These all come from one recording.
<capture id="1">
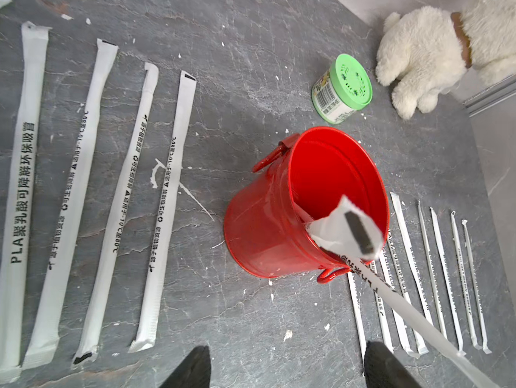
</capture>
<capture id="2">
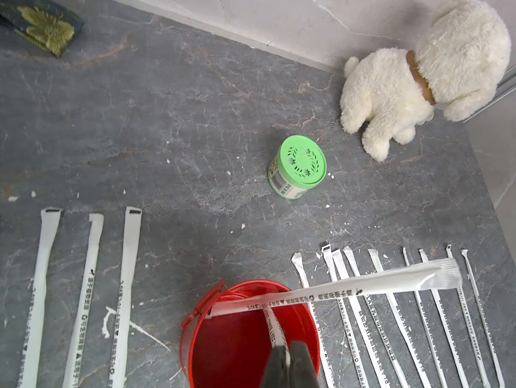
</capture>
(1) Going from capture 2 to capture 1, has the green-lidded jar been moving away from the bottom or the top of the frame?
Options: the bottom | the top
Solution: the bottom
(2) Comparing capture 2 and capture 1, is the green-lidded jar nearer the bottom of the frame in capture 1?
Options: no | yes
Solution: no
